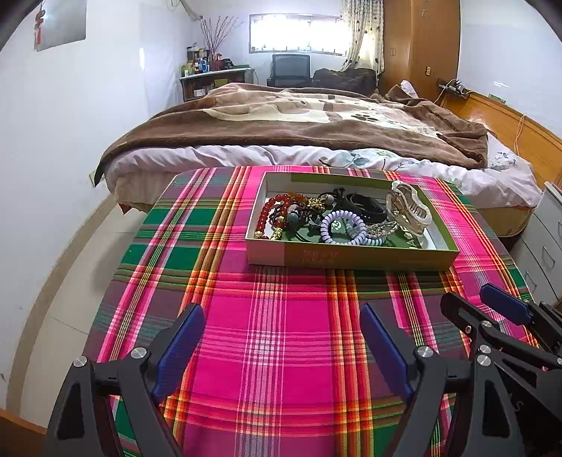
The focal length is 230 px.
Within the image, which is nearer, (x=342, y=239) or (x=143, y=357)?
(x=143, y=357)

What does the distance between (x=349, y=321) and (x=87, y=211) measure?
4.846ft

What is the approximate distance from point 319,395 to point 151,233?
10.87 inches

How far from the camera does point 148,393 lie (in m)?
0.047

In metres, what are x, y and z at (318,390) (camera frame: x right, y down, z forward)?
(0.028, 0.123, 0.140)

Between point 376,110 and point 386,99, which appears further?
point 386,99

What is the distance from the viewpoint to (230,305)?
0.658 ft

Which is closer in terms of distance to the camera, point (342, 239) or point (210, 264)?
point (210, 264)

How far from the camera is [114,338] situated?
0.160 meters

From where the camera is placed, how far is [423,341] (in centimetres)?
16.4

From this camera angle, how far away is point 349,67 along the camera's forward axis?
6.700 feet

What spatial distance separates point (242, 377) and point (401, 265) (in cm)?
19.2

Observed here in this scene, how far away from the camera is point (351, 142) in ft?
2.119

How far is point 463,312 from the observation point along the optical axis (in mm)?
106

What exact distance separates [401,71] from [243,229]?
2.310m

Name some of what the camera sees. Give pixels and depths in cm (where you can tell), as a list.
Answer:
- brown blanket (305, 123): 80.0 cm
- shallow green box (323, 257): 22.1 cm
- purple coil hair tie (332, 226)
- black band (367, 204)
- red bead bracelet (265, 214)

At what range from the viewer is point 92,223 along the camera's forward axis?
3.391 ft

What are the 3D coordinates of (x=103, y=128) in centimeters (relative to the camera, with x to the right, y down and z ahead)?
(-113.9, -66.8, 103.6)
